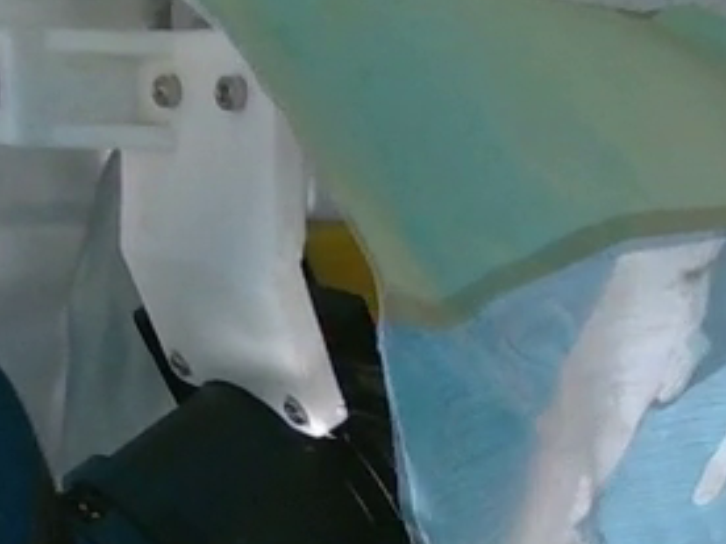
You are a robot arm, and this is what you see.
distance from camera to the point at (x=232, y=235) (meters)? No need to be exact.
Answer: Around 0.18 m.
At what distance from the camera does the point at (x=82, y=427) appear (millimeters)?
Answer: Roughly 250 mm.
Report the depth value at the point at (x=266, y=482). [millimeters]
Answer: Somewhere near 178 mm.
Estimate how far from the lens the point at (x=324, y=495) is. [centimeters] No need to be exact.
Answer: About 18 cm from the camera.
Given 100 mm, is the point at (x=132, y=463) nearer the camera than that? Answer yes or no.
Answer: no
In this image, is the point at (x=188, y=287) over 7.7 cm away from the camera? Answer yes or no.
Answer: yes
